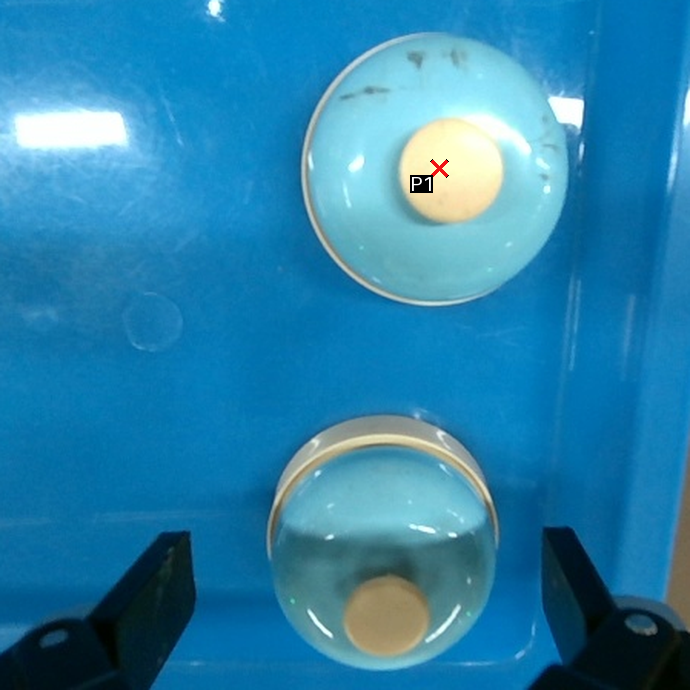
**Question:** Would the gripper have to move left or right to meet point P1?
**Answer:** Right

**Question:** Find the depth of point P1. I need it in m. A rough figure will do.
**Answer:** 0.11 m

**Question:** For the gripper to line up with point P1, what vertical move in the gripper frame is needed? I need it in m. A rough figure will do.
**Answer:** 0.09 m up

